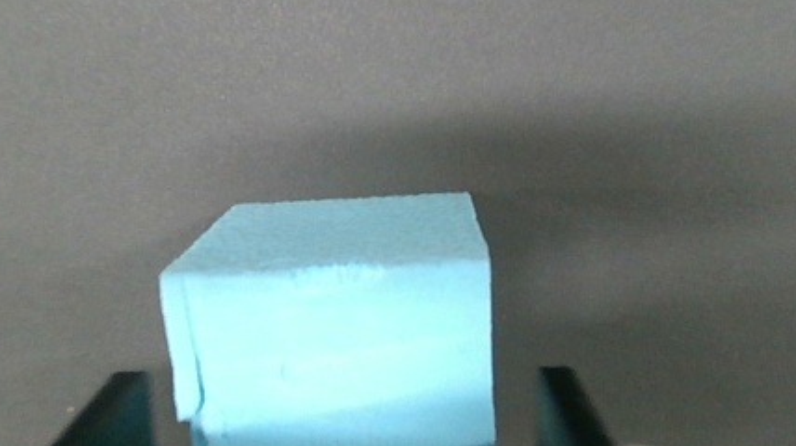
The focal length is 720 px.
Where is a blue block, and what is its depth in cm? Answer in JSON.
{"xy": [326, 322], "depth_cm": 12.0}
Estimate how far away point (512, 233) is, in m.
0.178
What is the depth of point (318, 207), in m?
0.171
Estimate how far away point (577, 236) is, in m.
0.178
